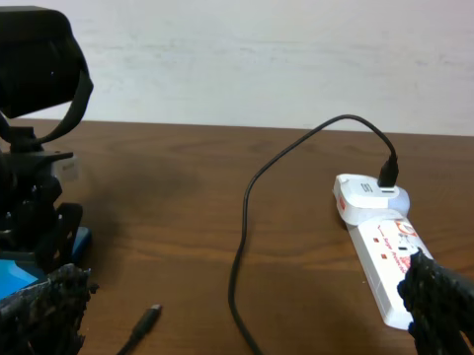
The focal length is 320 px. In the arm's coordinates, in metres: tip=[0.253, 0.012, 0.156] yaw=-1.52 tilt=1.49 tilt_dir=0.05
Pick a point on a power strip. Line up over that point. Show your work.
Power strip: pixel (372, 206)
Going straight down, the gripper lands: below the image
Gap right in the image ≈ 0.138 m
Gap up in the image ≈ 0.205 m
Image right, in the arm's axes = (cos(yaw), sin(yaw)) = (cos(-1.52), sin(-1.52)) = (0.051, -0.999)
Image up, in the arm's axes = (-sin(yaw), cos(yaw)) = (0.999, 0.051)
Move = gap right × image right + gap up × image up = 0.138 × (0.051, -0.999) + 0.205 × (0.999, 0.051) = (0.212, -0.127) m
Goal = tip + move = (0.253, 0.012) + (0.212, -0.127) = (0.465, -0.115) m
Length of the move = √(0.212² + (-0.127)²) = 0.247 m
Already lined up (within 0.02 m)? 0.247 ≥ 0.02, so no
